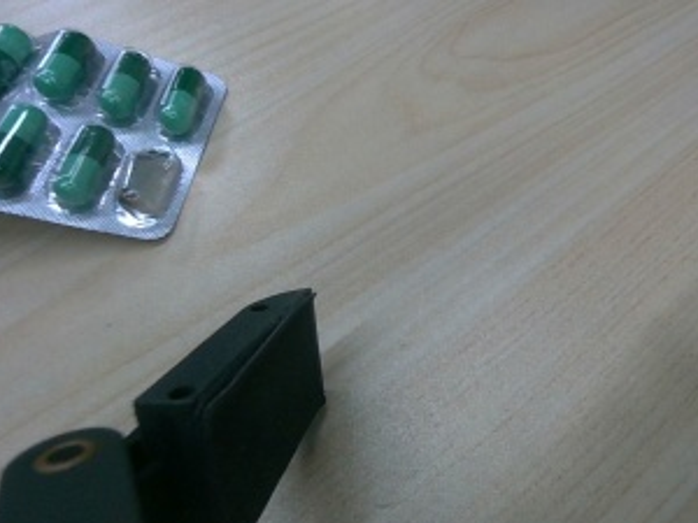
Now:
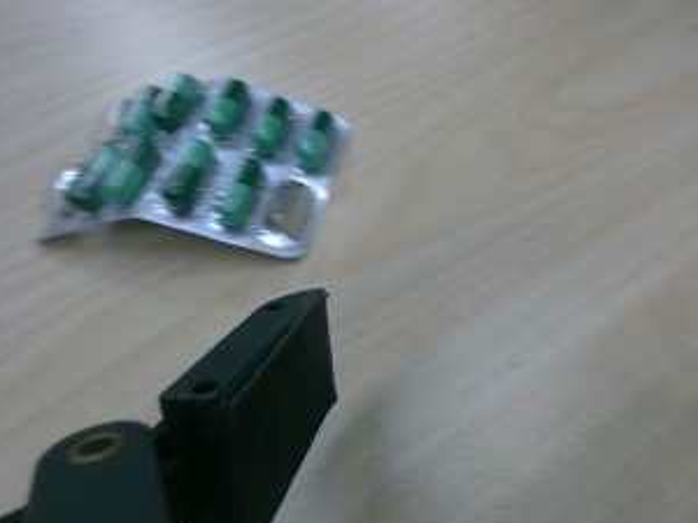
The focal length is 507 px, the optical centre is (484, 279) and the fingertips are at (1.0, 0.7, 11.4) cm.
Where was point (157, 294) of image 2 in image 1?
out of view
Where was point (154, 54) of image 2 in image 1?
out of view
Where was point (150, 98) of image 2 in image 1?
out of view
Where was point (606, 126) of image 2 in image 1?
[513, 76]
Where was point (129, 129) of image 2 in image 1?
out of view
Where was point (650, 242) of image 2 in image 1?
[556, 202]
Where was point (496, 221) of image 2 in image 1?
[390, 187]
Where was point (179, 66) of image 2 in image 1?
[12, 20]
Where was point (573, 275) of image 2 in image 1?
[473, 242]
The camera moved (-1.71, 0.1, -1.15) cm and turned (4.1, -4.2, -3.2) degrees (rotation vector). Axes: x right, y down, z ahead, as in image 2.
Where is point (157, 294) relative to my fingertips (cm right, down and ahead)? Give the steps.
Same point in image 1: out of view, so can't triangulate
Depth ≈ 13.4 cm
Right of the camera = (x - centre x) × depth / focal length = (157 - 484) × 13.4 / 507 = -8.6 cm
Down from the camera = (y - centre y) × depth / focal length = (294 - 279) × 13.4 / 507 = 0.4 cm
From the fingertips = (right, down, depth) - fingertips = (-8.6, 0.4, 13.4) - (1.0, 0.7, 11.4) = (-9.6, -0.3, 2.0) cm
Between the fingers? no
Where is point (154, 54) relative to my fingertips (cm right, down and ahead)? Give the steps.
Same point in image 1: out of view, so can't triangulate
Depth ≈ 19.3 cm
Right of the camera ≈ -12.7 cm
Down from the camera ≈ -8.7 cm
From the fingertips = (right, down, depth) - fingertips = (-12.7, -8.7, 19.3) - (1.0, 0.7, 11.4) = (-13.7, -9.4, 7.9) cm
Between the fingers? no
